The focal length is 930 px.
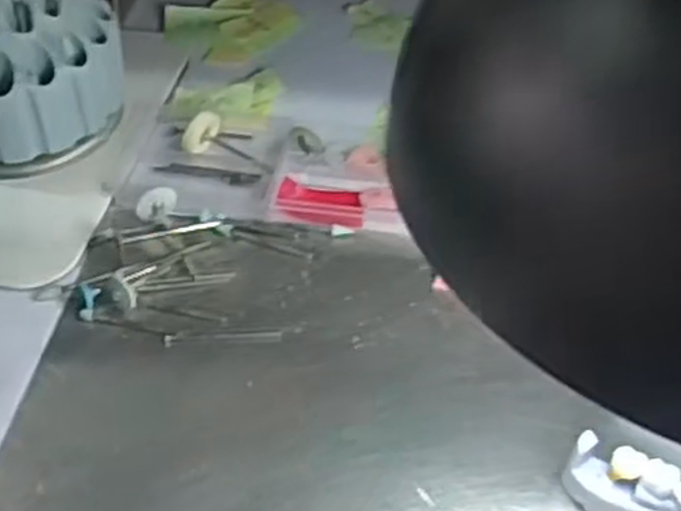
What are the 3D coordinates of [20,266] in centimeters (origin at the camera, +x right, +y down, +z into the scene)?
(-13.5, 0.5, 38.1)

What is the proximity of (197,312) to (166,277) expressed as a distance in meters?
0.025

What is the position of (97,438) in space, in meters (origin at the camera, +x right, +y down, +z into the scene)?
(-0.085, 0.064, 0.319)

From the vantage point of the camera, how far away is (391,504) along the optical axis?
309mm

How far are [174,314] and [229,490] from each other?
8.2 cm

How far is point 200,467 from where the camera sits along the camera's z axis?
1.029 feet

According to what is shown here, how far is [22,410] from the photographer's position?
1.075 ft

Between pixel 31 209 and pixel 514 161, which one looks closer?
pixel 514 161

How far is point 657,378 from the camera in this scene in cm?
16.4

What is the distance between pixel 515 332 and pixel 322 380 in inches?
6.89

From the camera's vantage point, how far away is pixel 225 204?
0.406m

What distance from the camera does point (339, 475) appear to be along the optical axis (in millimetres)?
314

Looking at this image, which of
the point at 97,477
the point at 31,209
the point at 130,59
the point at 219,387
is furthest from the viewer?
the point at 130,59

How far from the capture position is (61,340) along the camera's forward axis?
13.85 inches

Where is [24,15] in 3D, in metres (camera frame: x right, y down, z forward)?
(-0.136, -0.103, 0.389)

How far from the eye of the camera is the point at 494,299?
0.174m

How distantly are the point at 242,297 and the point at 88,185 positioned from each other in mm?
100

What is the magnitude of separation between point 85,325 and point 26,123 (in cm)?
10.0

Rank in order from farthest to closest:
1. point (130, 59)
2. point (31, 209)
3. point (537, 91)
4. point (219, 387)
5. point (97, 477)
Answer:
point (130, 59) → point (31, 209) → point (219, 387) → point (97, 477) → point (537, 91)

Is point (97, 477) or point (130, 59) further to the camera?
point (130, 59)

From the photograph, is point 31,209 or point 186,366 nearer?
point 186,366

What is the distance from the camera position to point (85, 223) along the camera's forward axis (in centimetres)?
39.8

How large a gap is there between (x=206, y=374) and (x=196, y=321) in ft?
0.086
